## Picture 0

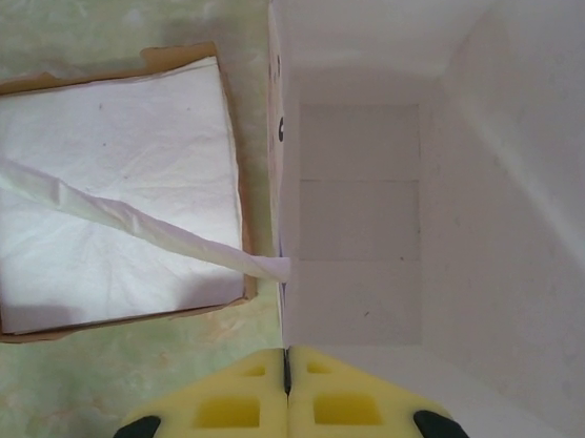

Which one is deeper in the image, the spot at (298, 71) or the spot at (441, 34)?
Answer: spot at (298, 71)
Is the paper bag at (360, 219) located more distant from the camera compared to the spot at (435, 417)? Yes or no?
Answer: yes
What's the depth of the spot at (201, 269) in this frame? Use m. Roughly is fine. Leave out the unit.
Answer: 0.32
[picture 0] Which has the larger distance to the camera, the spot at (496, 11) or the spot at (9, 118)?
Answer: spot at (9, 118)
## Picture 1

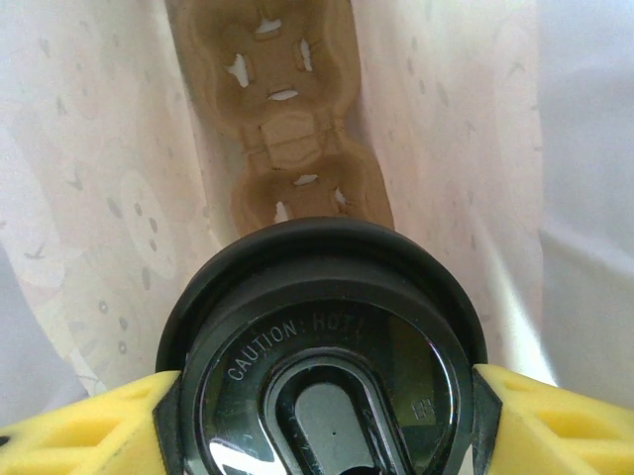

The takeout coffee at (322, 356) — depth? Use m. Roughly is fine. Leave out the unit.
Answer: 0.08
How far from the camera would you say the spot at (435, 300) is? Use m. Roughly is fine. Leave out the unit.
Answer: 0.09
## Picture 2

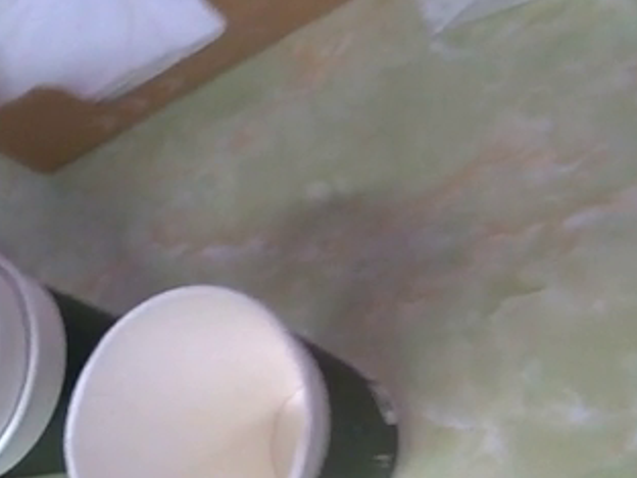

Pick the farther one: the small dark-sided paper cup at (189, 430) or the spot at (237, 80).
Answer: spot at (237, 80)
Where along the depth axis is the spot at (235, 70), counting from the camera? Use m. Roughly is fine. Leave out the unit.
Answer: 0.43
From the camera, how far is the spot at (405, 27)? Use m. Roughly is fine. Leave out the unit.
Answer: 0.39
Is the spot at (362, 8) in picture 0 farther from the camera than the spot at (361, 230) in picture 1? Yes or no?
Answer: yes
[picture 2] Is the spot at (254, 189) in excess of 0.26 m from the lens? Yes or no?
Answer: yes
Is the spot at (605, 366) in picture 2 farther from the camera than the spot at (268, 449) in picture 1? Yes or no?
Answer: yes
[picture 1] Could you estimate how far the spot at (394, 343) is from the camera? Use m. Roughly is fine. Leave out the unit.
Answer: 0.08
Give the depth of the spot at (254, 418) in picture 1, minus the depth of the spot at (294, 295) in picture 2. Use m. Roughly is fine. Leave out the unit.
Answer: -0.29
